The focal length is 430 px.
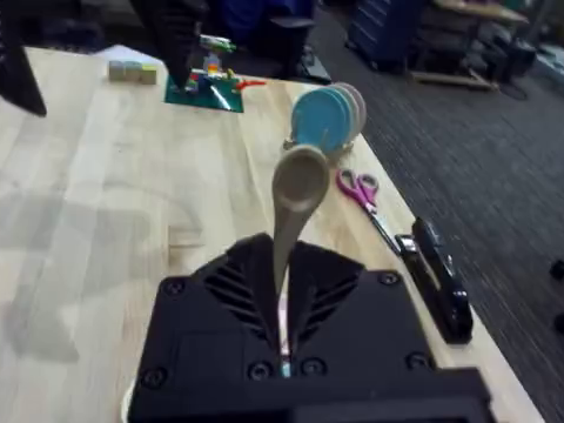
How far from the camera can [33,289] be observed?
18.22 inches

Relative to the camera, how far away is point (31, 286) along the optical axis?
0.47 meters

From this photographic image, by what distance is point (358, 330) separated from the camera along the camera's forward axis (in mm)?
125

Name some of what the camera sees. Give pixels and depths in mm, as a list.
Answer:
- spoon (297,193): 192 mm

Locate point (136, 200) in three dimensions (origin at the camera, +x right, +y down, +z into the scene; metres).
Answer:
(-0.206, -0.016, 0.609)

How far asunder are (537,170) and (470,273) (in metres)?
1.51

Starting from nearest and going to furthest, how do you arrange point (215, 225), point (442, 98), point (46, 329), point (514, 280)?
point (46, 329), point (215, 225), point (514, 280), point (442, 98)

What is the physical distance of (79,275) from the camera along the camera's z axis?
1.610 feet

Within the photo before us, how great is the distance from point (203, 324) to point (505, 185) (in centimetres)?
303.5

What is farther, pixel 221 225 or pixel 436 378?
pixel 221 225

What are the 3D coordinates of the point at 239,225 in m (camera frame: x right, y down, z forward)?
(-0.062, 0.019, 0.617)

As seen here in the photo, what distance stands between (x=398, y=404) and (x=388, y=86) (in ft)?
12.73

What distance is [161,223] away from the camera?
0.58 metres

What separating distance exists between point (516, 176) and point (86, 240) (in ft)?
9.86

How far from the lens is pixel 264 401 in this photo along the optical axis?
0.338 ft

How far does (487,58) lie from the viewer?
4329 mm

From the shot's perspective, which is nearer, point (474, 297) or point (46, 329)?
point (46, 329)

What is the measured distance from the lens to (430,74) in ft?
13.00
